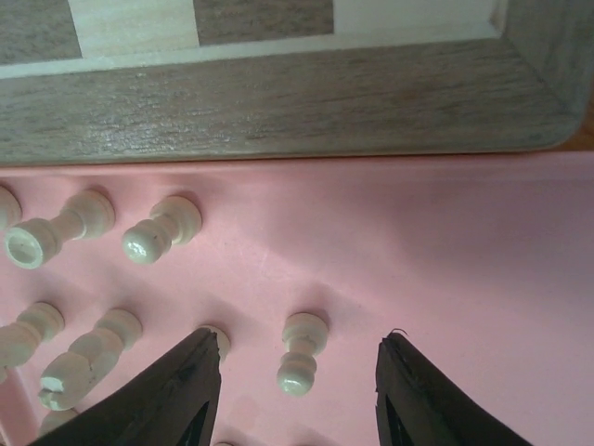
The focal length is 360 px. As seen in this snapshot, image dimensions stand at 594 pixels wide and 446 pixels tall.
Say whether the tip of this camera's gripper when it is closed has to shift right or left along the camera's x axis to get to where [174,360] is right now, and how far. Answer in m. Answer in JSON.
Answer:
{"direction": "left", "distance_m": 0.026}

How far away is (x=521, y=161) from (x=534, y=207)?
2.2 centimetres

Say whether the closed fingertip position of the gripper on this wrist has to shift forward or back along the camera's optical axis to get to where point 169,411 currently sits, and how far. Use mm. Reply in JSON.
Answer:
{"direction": "back", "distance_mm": 32}

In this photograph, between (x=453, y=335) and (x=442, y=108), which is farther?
(x=453, y=335)

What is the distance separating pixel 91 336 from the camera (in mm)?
130

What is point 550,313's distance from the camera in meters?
0.115

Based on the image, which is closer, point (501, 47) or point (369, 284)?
point (501, 47)

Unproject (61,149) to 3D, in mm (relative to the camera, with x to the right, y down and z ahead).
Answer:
(-64, -20, 98)

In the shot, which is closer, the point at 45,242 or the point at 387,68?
the point at 387,68

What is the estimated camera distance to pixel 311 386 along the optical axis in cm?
11.3

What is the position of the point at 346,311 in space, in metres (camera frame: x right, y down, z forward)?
(0.017, 0.031, 0.127)

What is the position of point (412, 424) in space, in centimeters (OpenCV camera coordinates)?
(2.2, 3.9, 6.9)

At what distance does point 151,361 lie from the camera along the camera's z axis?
15.2 cm

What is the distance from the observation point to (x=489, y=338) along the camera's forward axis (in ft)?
0.398

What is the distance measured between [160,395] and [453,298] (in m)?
0.094

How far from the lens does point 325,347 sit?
0.425ft

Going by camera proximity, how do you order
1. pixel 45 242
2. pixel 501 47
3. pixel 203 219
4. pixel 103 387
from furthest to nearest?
pixel 103 387, pixel 203 219, pixel 45 242, pixel 501 47

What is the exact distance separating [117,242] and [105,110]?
57mm

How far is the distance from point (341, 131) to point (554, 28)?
0.045m

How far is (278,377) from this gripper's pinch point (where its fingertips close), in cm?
2.2

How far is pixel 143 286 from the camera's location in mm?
138

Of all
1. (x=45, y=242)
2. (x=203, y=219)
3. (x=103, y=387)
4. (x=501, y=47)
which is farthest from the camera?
(x=103, y=387)

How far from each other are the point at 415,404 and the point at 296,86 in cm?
7.0

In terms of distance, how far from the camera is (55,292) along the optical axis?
14.7 centimetres

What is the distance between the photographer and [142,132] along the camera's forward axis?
92 millimetres

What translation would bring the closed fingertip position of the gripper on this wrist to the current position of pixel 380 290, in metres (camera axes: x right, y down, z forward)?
(0.027, -0.011, 0.026)

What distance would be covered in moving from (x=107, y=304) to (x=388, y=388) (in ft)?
0.373
